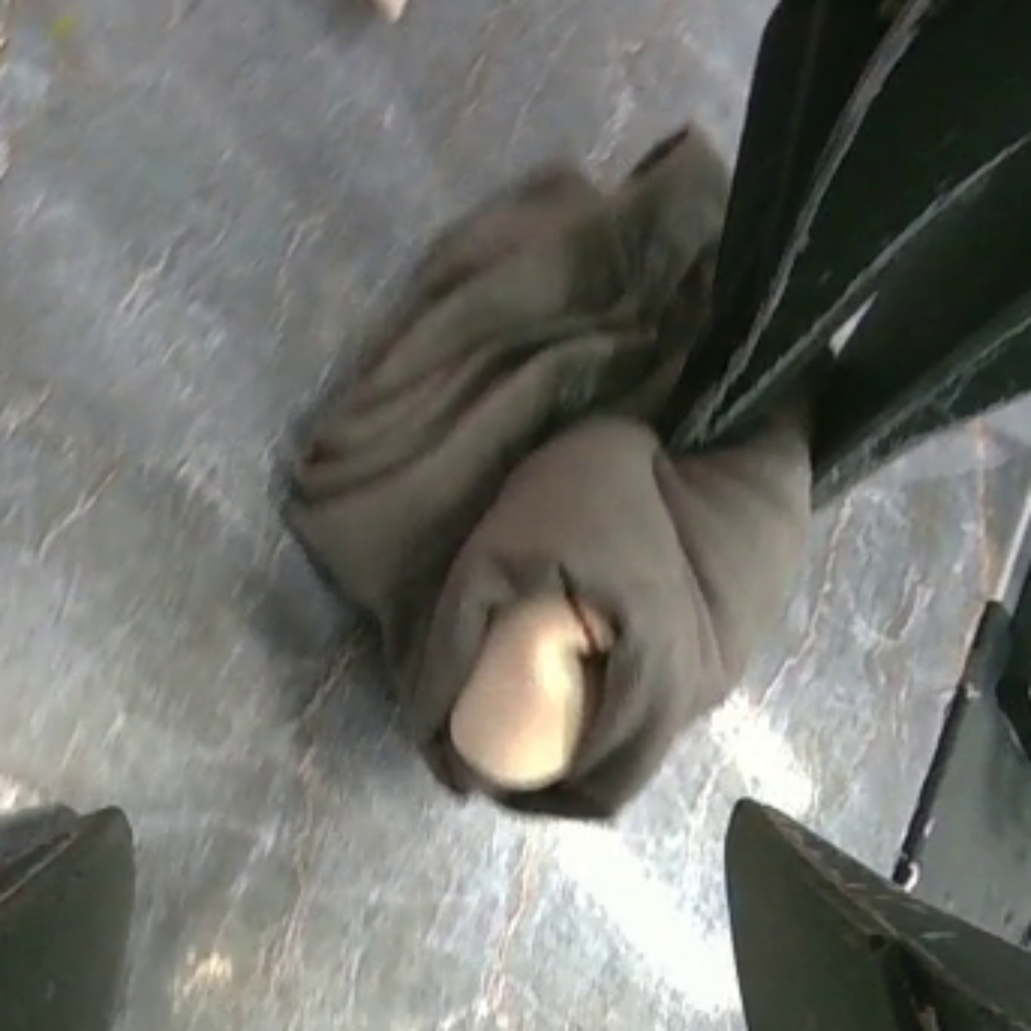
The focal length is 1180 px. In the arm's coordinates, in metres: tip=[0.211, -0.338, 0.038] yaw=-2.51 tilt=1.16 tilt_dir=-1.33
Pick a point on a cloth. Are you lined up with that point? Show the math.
Cloth: at (488, 470)
Going straight down, the gripper lands at: (291, 844)
Error right in the picture ≈ 0.024 m
Error up in the picture ≈ 0.057 m
Picture right, in the arm's axes = (cos(yaw), sin(yaw)) = (cos(-2.51), sin(-2.51)) = (-0.807, -0.590)
Picture up, in the arm's axes = (-sin(yaw), cos(yaw)) = (0.590, -0.807)
Move = error right · picture right + error up · picture up = 0.024 · (-0.807, -0.590) + 0.057 · (0.590, -0.807) = (0.014, -0.060) m
New position = tip + move = (0.211, -0.338) + (0.014, -0.060) = (0.225, -0.398) m
Length of the move = √(0.014² + (-0.060)²) = 0.062 m
Lined up (within 0.02 m)? 0.062 ≥ 0.02, so no
